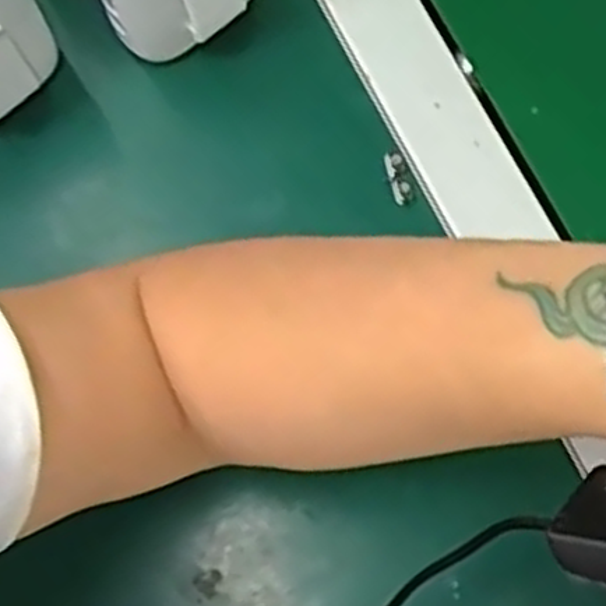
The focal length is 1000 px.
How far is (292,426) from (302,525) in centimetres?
9.7

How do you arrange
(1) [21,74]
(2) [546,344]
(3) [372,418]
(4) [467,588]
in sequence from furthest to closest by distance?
(1) [21,74], (4) [467,588], (3) [372,418], (2) [546,344]

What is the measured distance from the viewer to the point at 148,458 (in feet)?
1.044

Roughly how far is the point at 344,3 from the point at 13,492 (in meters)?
0.288

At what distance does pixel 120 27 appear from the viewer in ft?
1.412

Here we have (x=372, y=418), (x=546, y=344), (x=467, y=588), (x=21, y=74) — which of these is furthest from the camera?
(x=21, y=74)

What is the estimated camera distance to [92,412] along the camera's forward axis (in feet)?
0.989

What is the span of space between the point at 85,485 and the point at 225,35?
21.7 cm

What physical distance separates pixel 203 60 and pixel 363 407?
0.757 ft

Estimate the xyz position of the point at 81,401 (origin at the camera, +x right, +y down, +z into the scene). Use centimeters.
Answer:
(-6.4, 2.9, 29.9)

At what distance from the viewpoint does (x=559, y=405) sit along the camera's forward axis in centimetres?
23.9

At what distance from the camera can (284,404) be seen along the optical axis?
292 millimetres

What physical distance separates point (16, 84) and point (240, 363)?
19.4 cm

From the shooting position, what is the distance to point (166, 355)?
0.994ft

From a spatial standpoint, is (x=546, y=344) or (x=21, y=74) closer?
(x=546, y=344)

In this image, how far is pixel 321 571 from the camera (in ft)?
1.250

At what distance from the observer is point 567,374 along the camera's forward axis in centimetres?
23.0

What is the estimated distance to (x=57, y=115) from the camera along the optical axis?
1.504ft

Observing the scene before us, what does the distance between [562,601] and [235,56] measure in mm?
271

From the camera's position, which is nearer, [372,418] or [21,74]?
[372,418]

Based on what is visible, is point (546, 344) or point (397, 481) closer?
point (546, 344)

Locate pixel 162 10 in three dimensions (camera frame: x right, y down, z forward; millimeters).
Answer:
(-56, -118, 415)

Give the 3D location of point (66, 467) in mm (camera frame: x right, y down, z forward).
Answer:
(-69, 49, 303)
